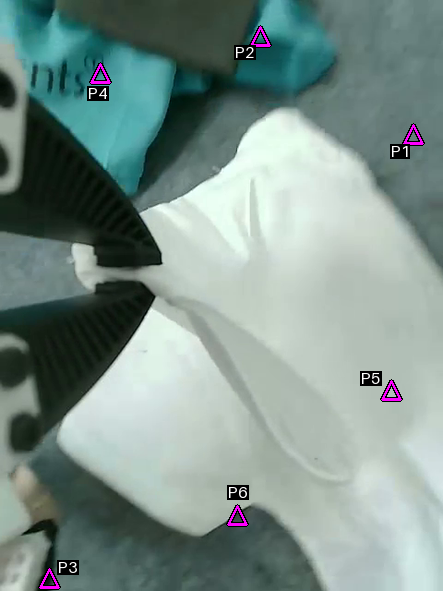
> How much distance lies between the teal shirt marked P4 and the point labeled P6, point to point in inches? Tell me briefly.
Just about 10.1 inches.
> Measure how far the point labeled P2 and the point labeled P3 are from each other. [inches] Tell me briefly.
Looks like 12.6 inches.
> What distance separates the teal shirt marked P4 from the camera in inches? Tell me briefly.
Around 9.4 inches.
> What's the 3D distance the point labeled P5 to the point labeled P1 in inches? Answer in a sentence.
That's roughly 5.8 inches.
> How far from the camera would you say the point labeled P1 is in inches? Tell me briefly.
About 9.5 inches.
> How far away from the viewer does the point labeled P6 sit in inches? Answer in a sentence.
The point labeled P6 sits about 8.7 inches away.
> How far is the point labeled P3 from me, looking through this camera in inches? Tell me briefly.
9.3 inches or so.
